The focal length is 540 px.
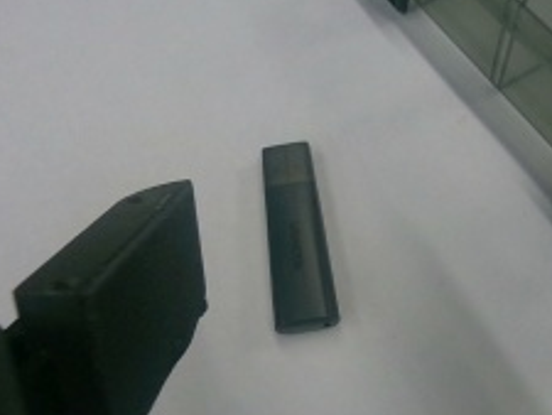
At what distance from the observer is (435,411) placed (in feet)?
0.454

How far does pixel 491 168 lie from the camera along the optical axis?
0.166m

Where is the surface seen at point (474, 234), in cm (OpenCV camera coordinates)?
(6.2, 0.8, 15.8)

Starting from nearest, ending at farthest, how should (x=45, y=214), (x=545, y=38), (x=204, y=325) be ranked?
(x=545, y=38), (x=204, y=325), (x=45, y=214)

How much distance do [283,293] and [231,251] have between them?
0.089 feet

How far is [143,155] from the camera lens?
0.637 ft

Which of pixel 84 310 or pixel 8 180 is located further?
pixel 8 180

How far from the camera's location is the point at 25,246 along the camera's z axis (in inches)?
7.34

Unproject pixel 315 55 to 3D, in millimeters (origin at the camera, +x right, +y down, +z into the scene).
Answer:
(15, -57, 201)

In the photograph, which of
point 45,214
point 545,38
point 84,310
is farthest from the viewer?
point 45,214

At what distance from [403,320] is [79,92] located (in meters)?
0.145

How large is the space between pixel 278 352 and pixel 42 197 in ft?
0.320

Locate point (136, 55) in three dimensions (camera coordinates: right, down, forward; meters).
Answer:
(-0.051, -0.057, 0.215)

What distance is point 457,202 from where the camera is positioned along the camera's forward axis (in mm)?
163

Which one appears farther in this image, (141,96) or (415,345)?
(141,96)

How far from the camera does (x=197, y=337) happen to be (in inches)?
6.36

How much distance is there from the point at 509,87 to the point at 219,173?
101mm

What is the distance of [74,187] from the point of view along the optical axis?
0.193 meters

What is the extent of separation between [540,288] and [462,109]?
68 mm

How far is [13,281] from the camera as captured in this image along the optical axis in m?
0.182

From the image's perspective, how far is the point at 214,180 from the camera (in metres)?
0.184

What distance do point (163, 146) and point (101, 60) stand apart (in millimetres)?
49

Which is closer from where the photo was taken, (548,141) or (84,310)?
(84,310)
